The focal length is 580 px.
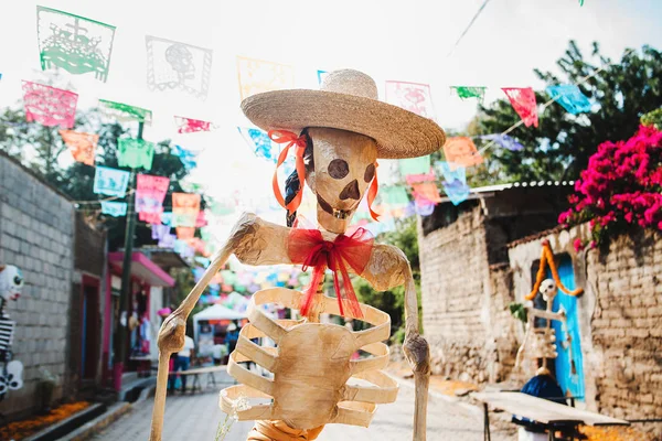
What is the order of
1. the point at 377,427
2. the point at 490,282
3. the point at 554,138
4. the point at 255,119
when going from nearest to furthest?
the point at 255,119 < the point at 377,427 < the point at 490,282 < the point at 554,138

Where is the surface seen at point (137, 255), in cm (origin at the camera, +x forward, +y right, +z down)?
(1533, -511, 92)

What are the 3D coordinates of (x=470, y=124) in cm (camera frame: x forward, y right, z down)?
(2408, 578, -400)

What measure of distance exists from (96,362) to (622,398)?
10.9 metres

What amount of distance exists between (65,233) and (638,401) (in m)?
9.52

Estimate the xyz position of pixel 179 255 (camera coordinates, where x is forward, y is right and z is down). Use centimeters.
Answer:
(2091, -546, 125)

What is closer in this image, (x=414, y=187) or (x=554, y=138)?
(x=414, y=187)

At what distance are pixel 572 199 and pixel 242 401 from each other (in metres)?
6.97

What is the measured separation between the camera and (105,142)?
20.4 meters

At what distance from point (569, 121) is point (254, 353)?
1679 centimetres

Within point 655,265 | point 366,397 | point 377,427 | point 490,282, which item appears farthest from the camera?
point 490,282

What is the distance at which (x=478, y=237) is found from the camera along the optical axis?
13.3m

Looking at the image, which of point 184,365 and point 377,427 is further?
point 184,365

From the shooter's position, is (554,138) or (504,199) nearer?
(504,199)

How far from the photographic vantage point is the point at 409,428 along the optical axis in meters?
8.03

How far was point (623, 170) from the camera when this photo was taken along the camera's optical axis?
7.20 m

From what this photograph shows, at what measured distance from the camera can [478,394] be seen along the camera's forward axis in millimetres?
6285

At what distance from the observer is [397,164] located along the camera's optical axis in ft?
35.2

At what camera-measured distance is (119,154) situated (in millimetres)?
8539

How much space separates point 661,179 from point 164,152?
16.6 metres

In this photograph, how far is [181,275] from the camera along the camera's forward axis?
35125mm

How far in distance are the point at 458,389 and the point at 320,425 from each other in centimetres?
1012

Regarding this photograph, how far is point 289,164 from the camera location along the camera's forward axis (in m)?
8.00
